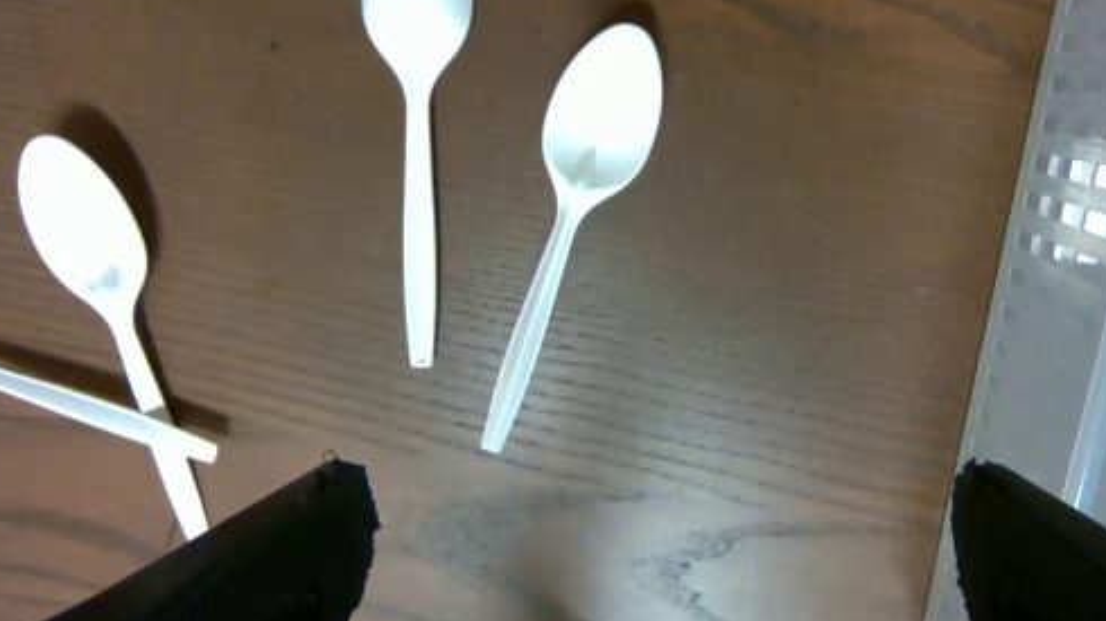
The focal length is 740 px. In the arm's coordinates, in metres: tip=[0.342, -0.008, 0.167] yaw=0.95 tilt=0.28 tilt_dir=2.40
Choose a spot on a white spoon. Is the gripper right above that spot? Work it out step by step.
White spoon: at (80, 222)
Spot straight below the gripper: (635, 247)
Gap right in the image ≈ -0.195 m
Gap up in the image ≈ 0.009 m
Image right, in the arm's axes = (cos(yaw), sin(yaw)) = (cos(0.95), sin(0.95)) = (0.582, 0.813)
Image up, in the arm's axes = (-sin(yaw), cos(yaw)) = (-0.813, 0.582)
Move = gap right × image right + gap up × image up = -0.195 × (0.582, 0.813) + 0.009 × (-0.813, 0.582) = (-0.121, -0.153) m
Target = tip + move = (0.342, -0.008) + (-0.121, -0.153) = (0.221, -0.161) m
Distance to move = √((-0.121)² + (-0.153)²) = 0.195 m
Lined up (within 0.02 m)? 0.195 ≥ 0.02, so no
